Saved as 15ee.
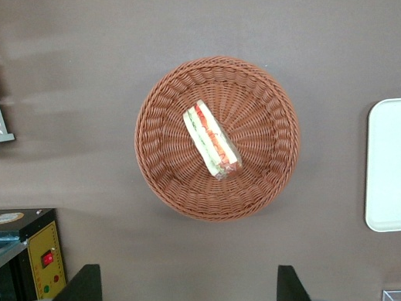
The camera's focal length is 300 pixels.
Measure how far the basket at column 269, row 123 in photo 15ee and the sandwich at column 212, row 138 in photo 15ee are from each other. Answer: 136 mm
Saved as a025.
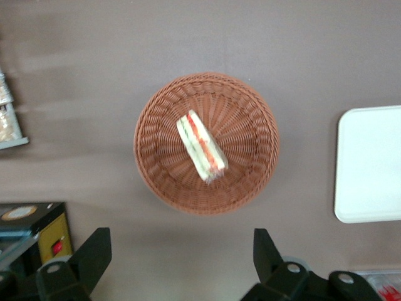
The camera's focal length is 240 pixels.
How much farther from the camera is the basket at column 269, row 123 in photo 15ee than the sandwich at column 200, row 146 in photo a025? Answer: 117 mm
